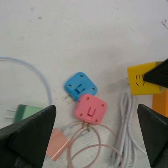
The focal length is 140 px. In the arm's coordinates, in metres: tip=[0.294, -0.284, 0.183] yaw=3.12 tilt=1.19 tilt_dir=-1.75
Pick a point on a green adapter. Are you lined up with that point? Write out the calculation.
Green adapter: at (24, 113)
Where the gripper would land, going straight down: (70, 118)
Error right in the picture ≈ -0.085 m
Error up in the picture ≈ 0.004 m
Picture right, in the arm's axes = (cos(yaw), sin(yaw)) = (cos(3.12), sin(3.12)) = (-1.000, 0.022)
Picture up, in the arm's axes = (-sin(yaw), cos(yaw)) = (-0.022, -1.000)
Move = error right × picture right + error up × picture up = -0.085 × (-1.000, 0.022) + 0.004 × (-0.022, -1.000) = (0.085, -0.006) m
Goal = tip + move = (0.294, -0.284) + (0.085, -0.006) = (0.379, -0.290) m
Distance to move = √(0.085² + (-0.006)²) = 0.085 m
Lined up (within 0.02 m)? 0.085 ≥ 0.02, so no
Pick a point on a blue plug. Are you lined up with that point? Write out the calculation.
Blue plug: at (80, 86)
Where the gripper would land, going straight down: (70, 118)
Error right in the picture ≈ 0.014 m
Error up in the picture ≈ 0.069 m
Picture right, in the arm's axes = (cos(yaw), sin(yaw)) = (cos(3.12), sin(3.12)) = (-1.000, 0.022)
Picture up, in the arm's axes = (-sin(yaw), cos(yaw)) = (-0.022, -1.000)
Move = error right × picture right + error up × picture up = 0.014 × (-1.000, 0.022) + 0.069 × (-0.022, -1.000) = (-0.016, -0.069) m
Goal = tip + move = (0.294, -0.284) + (-0.016, -0.069) = (0.278, -0.353) m
Distance to move = √((-0.016)² + (-0.069)²) = 0.071 m
Lined up (within 0.02 m)? 0.071 ≥ 0.02, so no
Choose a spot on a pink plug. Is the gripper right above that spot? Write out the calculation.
Pink plug: at (91, 108)
Where the gripper would land, going straight down: (70, 118)
Error right in the picture ≈ 0.037 m
Error up in the picture ≈ 0.020 m
Picture right, in the arm's axes = (cos(yaw), sin(yaw)) = (cos(3.12), sin(3.12)) = (-1.000, 0.022)
Picture up, in the arm's axes = (-sin(yaw), cos(yaw)) = (-0.022, -1.000)
Move = error right × picture right + error up × picture up = 0.037 × (-1.000, 0.022) + 0.020 × (-0.022, -1.000) = (-0.037, -0.019) m
Goal = tip + move = (0.294, -0.284) + (-0.037, -0.019) = (0.257, -0.303) m
Distance to move = √((-0.037)² + (-0.019)²) = 0.042 m
Lined up (within 0.02 m)? 0.042 ≥ 0.02, so no
